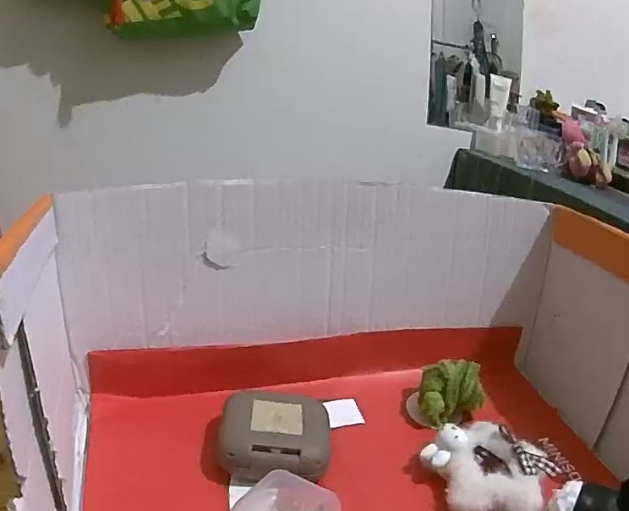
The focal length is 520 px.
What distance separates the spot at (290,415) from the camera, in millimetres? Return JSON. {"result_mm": 219}
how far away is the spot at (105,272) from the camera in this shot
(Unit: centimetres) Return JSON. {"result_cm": 23.5}
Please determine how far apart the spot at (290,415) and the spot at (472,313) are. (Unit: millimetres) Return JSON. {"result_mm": 130}
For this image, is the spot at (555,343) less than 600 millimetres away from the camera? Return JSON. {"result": true}
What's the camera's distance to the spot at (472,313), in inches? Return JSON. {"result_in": 11.5}
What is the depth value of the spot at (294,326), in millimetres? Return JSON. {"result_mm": 265}
